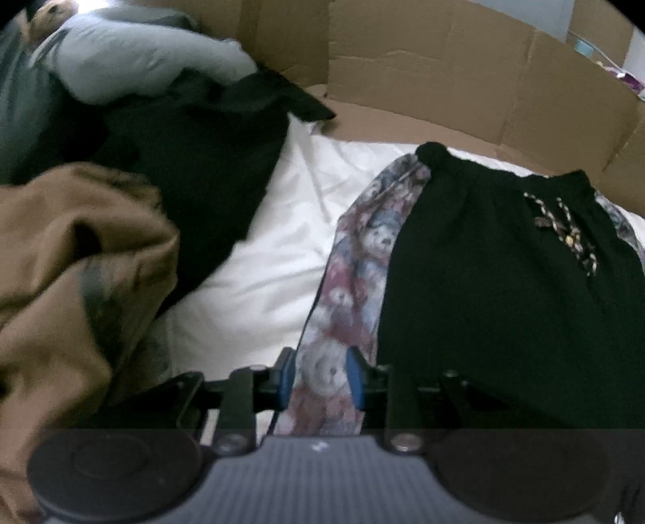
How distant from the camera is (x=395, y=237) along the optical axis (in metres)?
0.224

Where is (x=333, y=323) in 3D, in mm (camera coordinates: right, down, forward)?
(8, 27, 191)

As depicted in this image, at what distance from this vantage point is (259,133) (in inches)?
8.61

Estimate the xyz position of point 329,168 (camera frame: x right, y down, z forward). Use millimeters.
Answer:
(8, -109, 273)

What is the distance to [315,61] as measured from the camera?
382mm

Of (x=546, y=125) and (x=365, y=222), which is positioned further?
(x=546, y=125)

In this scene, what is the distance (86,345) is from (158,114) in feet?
0.629

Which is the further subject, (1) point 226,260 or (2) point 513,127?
(2) point 513,127

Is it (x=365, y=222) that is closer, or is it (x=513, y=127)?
(x=365, y=222)

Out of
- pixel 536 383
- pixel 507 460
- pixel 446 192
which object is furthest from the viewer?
pixel 446 192

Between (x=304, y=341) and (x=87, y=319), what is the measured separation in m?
0.130

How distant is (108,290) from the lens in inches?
3.67

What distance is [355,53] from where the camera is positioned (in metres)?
0.346

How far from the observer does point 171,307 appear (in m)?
0.200

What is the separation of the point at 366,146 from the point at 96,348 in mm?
319

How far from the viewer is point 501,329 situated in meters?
0.187

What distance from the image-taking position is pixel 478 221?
0.764 feet

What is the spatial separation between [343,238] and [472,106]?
0.349m

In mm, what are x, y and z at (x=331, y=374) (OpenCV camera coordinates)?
(7, 59, 180)

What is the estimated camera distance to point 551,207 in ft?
0.773

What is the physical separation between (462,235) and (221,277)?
0.642 feet

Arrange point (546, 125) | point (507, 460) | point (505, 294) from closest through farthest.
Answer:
1. point (507, 460)
2. point (505, 294)
3. point (546, 125)

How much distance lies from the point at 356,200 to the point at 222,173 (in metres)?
0.108
